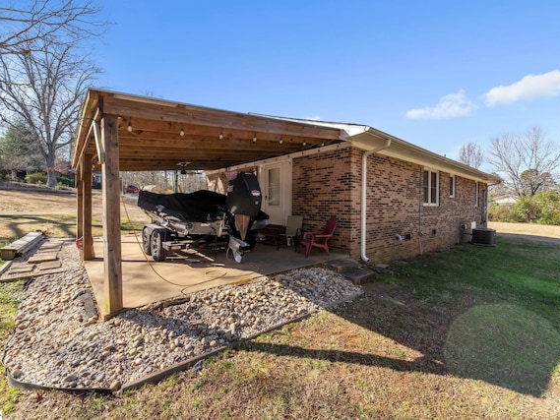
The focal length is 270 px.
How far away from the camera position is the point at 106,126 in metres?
3.09

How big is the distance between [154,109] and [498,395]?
4.55 m

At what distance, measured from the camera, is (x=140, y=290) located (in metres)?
3.91

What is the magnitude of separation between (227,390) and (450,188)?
1092 cm

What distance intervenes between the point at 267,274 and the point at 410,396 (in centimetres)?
270

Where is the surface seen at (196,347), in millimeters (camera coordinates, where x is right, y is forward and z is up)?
(-867, 2824, -1432)

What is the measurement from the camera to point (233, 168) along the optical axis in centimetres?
973

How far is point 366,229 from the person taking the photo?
20.8 feet

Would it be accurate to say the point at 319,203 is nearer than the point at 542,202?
Yes

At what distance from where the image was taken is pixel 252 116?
3948 mm

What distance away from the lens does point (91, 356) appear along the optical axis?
2.64 meters

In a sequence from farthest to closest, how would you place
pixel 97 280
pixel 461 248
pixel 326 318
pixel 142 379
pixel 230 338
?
pixel 461 248 > pixel 97 280 > pixel 326 318 > pixel 230 338 > pixel 142 379

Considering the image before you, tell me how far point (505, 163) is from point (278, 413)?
123ft

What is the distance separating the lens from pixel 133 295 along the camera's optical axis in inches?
147

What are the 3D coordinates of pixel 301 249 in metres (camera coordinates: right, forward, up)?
(0.53, 6.46, -0.95)

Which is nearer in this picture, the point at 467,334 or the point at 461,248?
the point at 467,334

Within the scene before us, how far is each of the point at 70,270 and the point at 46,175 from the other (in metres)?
31.7

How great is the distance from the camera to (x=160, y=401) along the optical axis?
2.20 m

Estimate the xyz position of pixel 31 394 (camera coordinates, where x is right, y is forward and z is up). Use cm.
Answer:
(-205, 229, -153)

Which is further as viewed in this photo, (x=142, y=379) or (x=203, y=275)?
(x=203, y=275)

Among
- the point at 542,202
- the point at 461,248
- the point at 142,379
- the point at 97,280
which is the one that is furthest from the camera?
the point at 542,202

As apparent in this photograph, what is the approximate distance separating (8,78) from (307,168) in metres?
24.6

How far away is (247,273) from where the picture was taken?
182 inches
